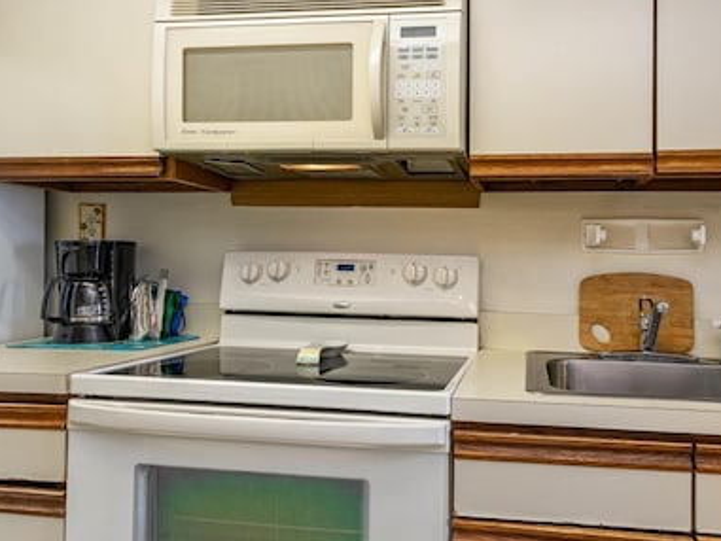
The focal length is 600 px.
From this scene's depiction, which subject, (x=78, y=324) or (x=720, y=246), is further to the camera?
(x=78, y=324)

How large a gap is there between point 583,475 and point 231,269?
1180 millimetres

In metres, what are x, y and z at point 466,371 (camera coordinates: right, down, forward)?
(0.24, 0.23, 1.33)

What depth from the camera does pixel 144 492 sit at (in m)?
1.27

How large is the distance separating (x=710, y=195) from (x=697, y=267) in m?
0.20

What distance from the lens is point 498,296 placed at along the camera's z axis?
5.45 ft

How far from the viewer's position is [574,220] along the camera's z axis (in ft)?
5.26

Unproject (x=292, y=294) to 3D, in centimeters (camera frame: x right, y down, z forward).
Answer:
(-19, 7, 176)

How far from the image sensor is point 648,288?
5.01ft

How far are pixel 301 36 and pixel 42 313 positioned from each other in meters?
1.08

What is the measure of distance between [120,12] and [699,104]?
4.55 feet

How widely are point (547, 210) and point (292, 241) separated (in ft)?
2.49

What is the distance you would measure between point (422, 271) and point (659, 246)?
2.13 ft

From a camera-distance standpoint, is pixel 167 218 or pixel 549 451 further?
pixel 167 218

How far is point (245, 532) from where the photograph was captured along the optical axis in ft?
4.02

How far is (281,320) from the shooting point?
177cm

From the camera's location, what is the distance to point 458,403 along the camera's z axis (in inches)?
41.9

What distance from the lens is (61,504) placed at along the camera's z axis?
4.31 feet

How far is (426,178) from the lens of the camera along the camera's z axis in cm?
169

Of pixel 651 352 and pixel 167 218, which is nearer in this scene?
pixel 651 352

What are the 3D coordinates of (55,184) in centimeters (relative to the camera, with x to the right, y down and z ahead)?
(-87, -25, 190)

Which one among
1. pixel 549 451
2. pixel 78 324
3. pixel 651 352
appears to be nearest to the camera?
pixel 549 451

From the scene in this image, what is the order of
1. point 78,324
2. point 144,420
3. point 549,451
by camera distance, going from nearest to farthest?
point 549,451
point 144,420
point 78,324
